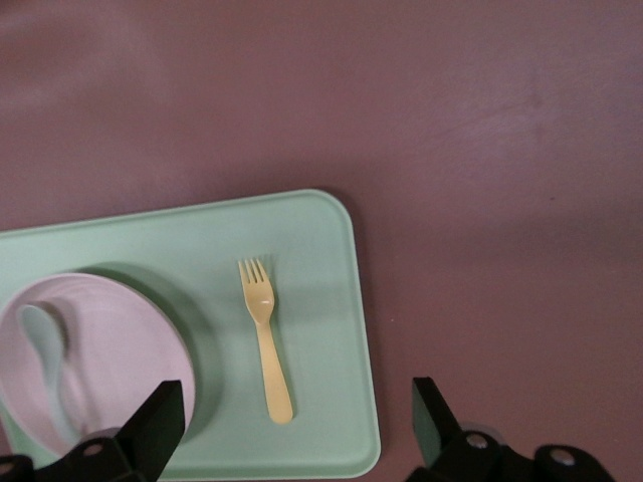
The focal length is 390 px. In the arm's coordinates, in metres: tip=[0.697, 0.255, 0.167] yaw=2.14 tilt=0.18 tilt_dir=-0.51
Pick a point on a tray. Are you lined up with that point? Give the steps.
Tray: at (323, 250)
Where the gripper would land: (340, 275)
Offset right in the image ~ -0.014 m
Offset up in the image ~ 0.021 m
Image right, in the arm's axes = (cos(yaw), sin(yaw)) = (cos(2.14), sin(2.14)) = (-0.539, 0.842)
Image up, in the arm's axes = (-sin(yaw), cos(yaw)) = (-0.842, -0.539)
Move = offset right * image right + offset up * image up = -0.014 * (-0.539, 0.842) + 0.021 * (-0.842, -0.539) = (-0.010, -0.023) m
Goal = tip + move = (0.697, 0.255) + (-0.010, -0.023) = (0.687, 0.232) m
Length of the move = sqrt((-0.010)**2 + (-0.023)**2) = 0.025 m
Lined up (within 0.02 m)? 0.025 >= 0.02, so no
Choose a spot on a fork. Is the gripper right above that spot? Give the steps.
Fork: at (266, 340)
Where the gripper would land: (340, 275)
Offset right in the image ~ -0.064 m
Offset up in the image ~ -0.061 m
Image right, in the arm's axes = (cos(yaw), sin(yaw)) = (cos(2.14), sin(2.14)) = (-0.539, 0.842)
Image up, in the arm's axes = (-sin(yaw), cos(yaw)) = (-0.842, -0.539)
Move = offset right * image right + offset up * image up = -0.064 * (-0.539, 0.842) + (-0.061) * (-0.842, -0.539) = (0.086, -0.021) m
Goal = tip + move = (0.697, 0.255) + (0.086, -0.021) = (0.783, 0.234) m
Length of the move = sqrt(0.086**2 + (-0.021)**2) = 0.089 m
Lined up (within 0.02 m)? 0.089 >= 0.02, so no
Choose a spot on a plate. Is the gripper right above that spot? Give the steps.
Plate: at (120, 351)
Where the gripper would land: (340, 275)
Offset right in the image ~ -0.209 m
Offset up in the image ~ -0.082 m
Image right, in the arm's axes = (cos(yaw), sin(yaw)) = (cos(2.14), sin(2.14)) = (-0.539, 0.842)
Image up, in the arm's axes = (-sin(yaw), cos(yaw)) = (-0.842, -0.539)
Move = offset right * image right + offset up * image up = -0.209 * (-0.539, 0.842) + (-0.082) * (-0.842, -0.539) = (0.182, -0.132) m
Goal = tip + move = (0.697, 0.255) + (0.182, -0.132) = (0.879, 0.123) m
Length of the move = sqrt(0.182**2 + (-0.132)**2) = 0.225 m
Lined up (within 0.02 m)? 0.225 >= 0.02, so no
